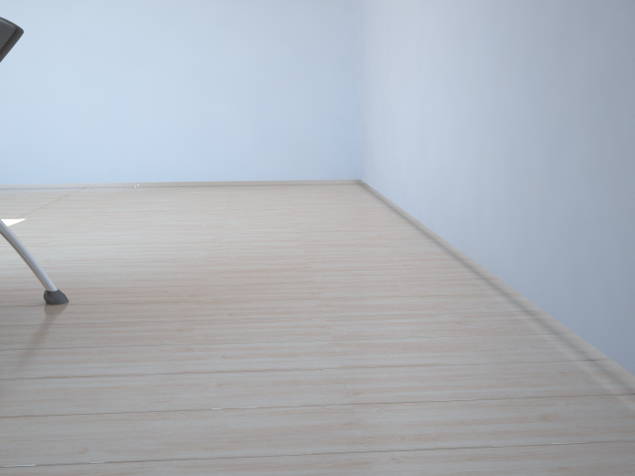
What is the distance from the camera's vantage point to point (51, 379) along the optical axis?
199cm

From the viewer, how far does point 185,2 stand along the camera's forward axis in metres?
6.56

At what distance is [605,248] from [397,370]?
59 cm

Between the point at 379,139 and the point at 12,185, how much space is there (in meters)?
3.12

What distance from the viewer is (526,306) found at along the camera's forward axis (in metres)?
2.59

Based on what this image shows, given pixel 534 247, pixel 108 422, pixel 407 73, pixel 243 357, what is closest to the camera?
pixel 108 422

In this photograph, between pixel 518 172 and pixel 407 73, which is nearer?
pixel 518 172

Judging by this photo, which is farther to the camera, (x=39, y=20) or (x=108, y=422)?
(x=39, y=20)

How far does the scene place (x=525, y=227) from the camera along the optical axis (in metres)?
2.58

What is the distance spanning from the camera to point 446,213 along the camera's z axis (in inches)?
145

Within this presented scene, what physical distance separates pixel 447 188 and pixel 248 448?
7.52 ft

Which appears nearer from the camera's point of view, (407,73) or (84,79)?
(407,73)

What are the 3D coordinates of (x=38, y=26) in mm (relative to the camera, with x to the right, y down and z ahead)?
(-2252, -1707, 6516)

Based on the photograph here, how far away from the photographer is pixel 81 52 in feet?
21.5

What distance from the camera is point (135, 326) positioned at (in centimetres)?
246

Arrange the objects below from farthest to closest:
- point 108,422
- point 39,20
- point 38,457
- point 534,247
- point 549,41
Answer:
point 39,20 → point 534,247 → point 549,41 → point 108,422 → point 38,457

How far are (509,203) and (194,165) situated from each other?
440 centimetres

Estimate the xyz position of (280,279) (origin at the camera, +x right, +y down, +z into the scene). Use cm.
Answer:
(-14, 16, 311)

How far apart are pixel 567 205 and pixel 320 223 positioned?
2.46 meters

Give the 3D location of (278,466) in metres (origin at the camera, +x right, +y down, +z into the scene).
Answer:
(-0.07, 0.42, 1.50)

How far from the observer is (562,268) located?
2.27 metres

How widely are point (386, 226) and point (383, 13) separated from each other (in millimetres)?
1751

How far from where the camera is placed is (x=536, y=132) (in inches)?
96.3
